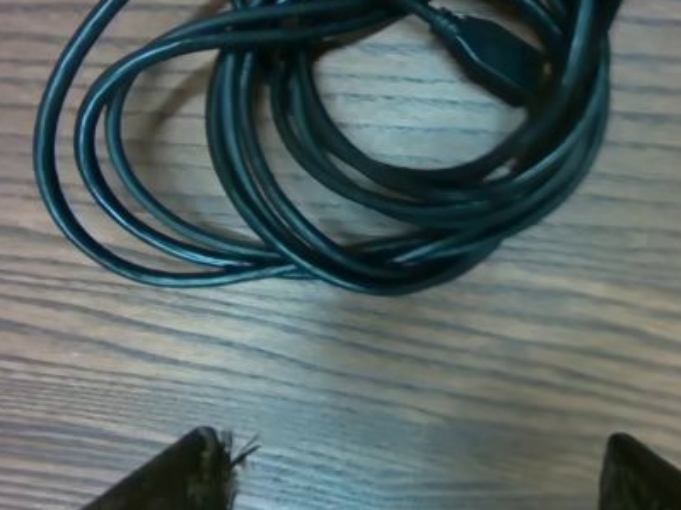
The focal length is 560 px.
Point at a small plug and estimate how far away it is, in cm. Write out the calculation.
Pixel: (502, 62)
Edges: (433, 18), (538, 86)
Size in the image = sqrt((538 - 433)**2 + (86 - 18)**2) = 125 px
Actual size ~ 3.8 cm
Depth = focal length * actual size / size in the image = 560 * 3.8 / 125 = 17.0 cm
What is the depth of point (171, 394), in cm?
18.1
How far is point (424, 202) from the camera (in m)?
0.164
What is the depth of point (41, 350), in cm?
17.9
